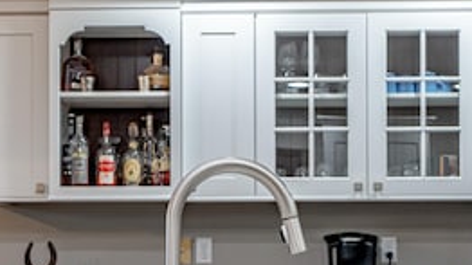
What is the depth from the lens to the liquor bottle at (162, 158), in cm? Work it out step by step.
Edge pixels: (162, 123), (163, 186)
Actual size parallel to the image plane ~ 26.9 cm
Size in pixels = sqrt((163 - 162)**2 + (186 - 123)**2) = 63 px
Focal length ~ 910 px
Distance from the camera = focal length * actual size / size in pixels = 910 * 26.9 / 63 = 388.6 cm
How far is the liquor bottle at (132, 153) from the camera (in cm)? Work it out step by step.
Edge pixels: (132, 121), (132, 186)
Actual size parallel to the image plane ~ 28.0 cm
Size in pixels = 186 - 121 = 65 px
Distance from the camera = focal length * actual size / size in pixels = 910 * 28.0 / 65 = 392.0 cm
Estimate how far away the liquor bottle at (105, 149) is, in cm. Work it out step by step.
Edge pixels: (106, 120), (106, 186)
Actual size parallel to the image plane ~ 28.1 cm
Size in pixels = 186 - 120 = 66 px
Distance from the camera = focal length * actual size / size in pixels = 910 * 28.1 / 66 = 387.4 cm
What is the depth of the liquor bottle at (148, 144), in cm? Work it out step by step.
Edge pixels: (147, 113), (150, 185)
Actual size parallel to the image plane ~ 31.1 cm
Size in pixels = sqrt((150 - 147)**2 + (185 - 113)**2) = 72 px
Distance from the camera = focal length * actual size / size in pixels = 910 * 31.1 / 72 = 393.1 cm
